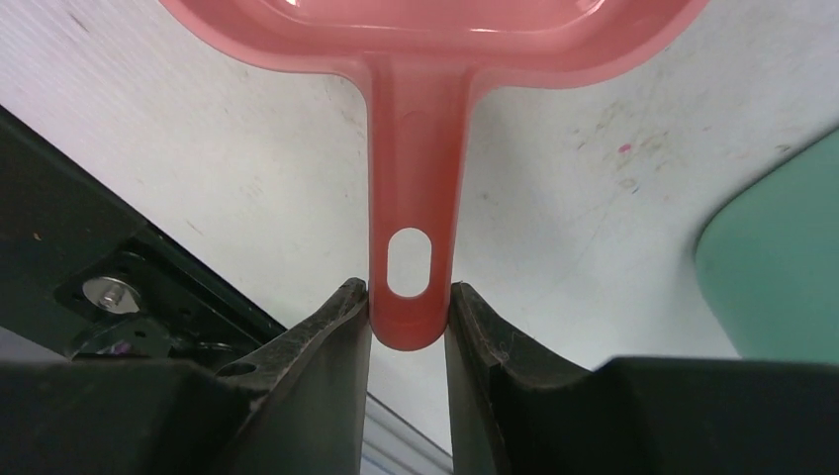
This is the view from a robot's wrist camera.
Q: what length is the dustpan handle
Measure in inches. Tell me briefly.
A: Around 3.3 inches, longest side.
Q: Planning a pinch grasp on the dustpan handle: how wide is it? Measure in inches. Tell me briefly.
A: Approximately 0.9 inches.
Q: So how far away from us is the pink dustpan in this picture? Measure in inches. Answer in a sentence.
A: The depth is 4.5 inches.
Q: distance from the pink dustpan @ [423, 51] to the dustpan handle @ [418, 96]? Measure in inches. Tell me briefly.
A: Approximately 0.6 inches.
